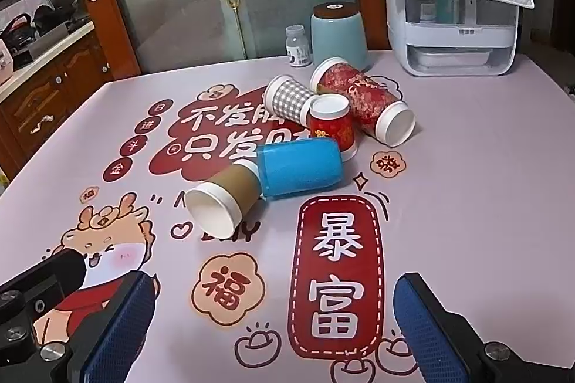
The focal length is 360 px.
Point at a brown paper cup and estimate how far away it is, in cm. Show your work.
Position in the image: (217, 204)
Edges: (195, 222), (259, 183)
Size in the image = √((259 - 195)² + (222 - 183)²) = 75 px
Physical size ≈ 9.5 cm
Depth = focal length × physical size / size in the image = 360 × 9.5 / 75 = 45.6 cm
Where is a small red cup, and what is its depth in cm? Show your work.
Position in the image: (328, 115)
Edges: (311, 132), (352, 124)
Size in the image = √((352 - 311)² + (132 - 124)²) = 42 px
Physical size ≈ 5.7 cm
Depth = focal length × physical size / size in the image = 360 × 5.7 / 42 = 48.9 cm
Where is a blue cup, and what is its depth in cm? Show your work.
Position in the image: (292, 168)
Edges: (258, 173), (341, 160)
Size in the image = √((341 - 258)² + (173 - 160)²) = 84 px
Physical size ≈ 10.3 cm
Depth = focal length × physical size / size in the image = 360 × 10.3 / 84 = 44.1 cm
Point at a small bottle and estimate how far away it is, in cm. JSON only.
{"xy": [298, 46], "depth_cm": 73.8}
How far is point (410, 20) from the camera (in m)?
0.579
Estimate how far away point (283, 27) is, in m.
0.841
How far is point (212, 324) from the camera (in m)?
0.350
